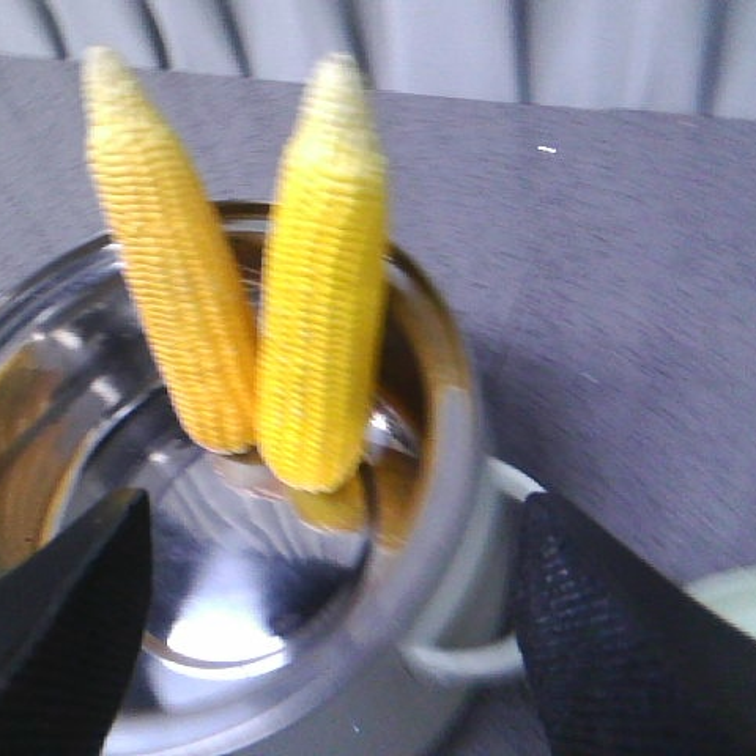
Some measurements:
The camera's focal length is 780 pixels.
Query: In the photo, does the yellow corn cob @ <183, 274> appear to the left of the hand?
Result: Yes
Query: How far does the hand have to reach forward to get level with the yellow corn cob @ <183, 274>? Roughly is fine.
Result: 20 cm
